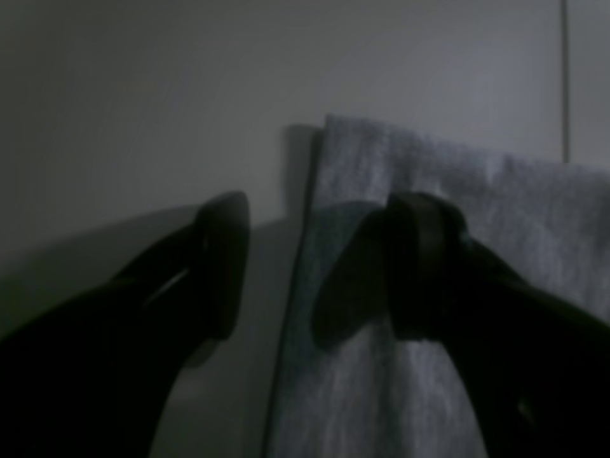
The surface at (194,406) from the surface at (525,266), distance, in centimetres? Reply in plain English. A string stretched from the surface at (194,406) to the surface at (525,266) would measure 11.7 centimetres.
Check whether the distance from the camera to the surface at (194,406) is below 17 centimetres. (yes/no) Yes
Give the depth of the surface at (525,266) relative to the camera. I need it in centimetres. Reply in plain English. The z-distance from the camera to the surface at (525,266) is 11.0 centimetres.
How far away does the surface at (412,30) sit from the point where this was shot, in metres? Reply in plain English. The surface at (412,30) lies at roughly 0.119 metres from the camera.
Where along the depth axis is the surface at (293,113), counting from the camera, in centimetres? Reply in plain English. The distance between the lens and the surface at (293,113) is 11.8 centimetres.
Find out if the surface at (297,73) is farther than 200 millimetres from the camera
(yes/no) No
